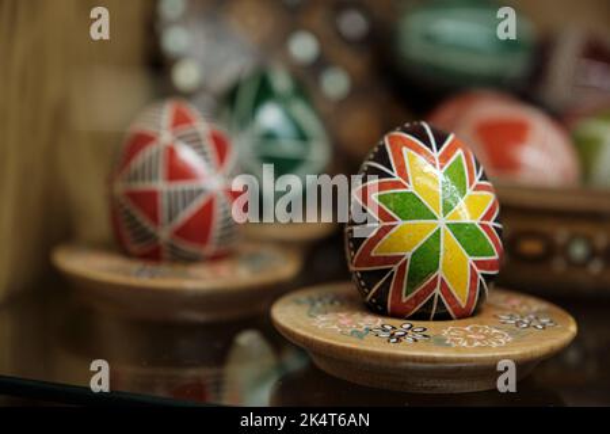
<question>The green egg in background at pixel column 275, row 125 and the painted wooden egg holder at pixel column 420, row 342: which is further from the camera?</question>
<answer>the green egg in background</answer>
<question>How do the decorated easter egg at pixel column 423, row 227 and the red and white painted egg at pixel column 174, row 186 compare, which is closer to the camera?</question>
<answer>the decorated easter egg</answer>
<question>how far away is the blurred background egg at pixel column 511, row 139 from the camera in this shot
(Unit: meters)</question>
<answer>0.444 m</answer>
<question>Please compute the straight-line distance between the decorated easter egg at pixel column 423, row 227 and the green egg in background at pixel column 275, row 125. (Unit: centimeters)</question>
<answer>14.4 cm</answer>
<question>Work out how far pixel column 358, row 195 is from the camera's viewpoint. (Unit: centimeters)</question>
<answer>34.9 cm</answer>
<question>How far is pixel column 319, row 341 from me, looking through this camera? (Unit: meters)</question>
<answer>0.322 m</answer>
